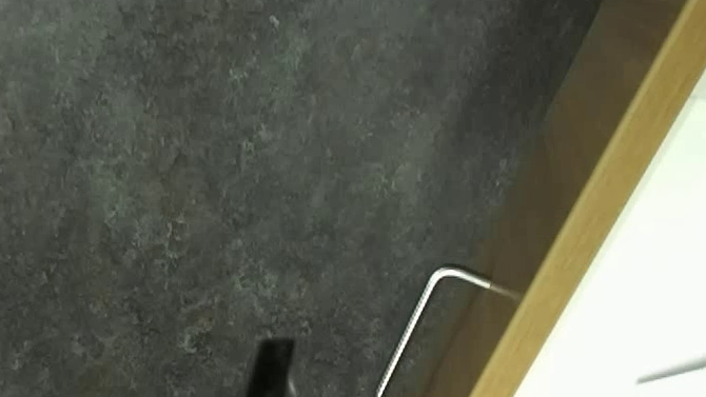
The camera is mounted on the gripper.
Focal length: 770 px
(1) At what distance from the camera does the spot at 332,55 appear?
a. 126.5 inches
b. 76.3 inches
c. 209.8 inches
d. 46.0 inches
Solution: d
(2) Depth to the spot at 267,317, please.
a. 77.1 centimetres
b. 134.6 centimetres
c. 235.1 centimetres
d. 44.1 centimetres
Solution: b
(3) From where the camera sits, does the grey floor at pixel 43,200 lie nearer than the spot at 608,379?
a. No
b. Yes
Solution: a
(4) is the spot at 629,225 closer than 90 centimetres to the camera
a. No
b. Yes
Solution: b
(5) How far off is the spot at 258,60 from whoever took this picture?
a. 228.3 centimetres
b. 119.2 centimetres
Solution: b
